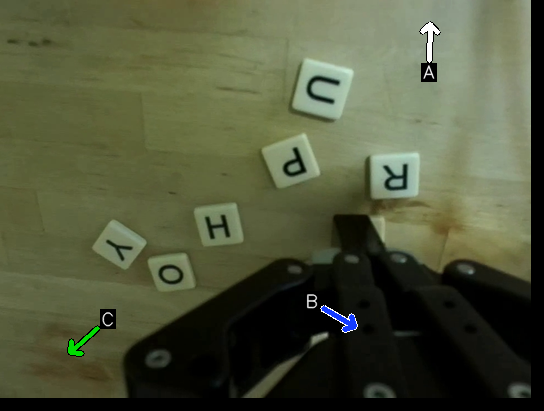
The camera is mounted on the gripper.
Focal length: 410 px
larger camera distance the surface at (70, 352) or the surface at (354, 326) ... surface at (70, 352)
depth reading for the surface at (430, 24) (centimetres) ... 13.9
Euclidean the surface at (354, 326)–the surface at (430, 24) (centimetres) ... 10.9
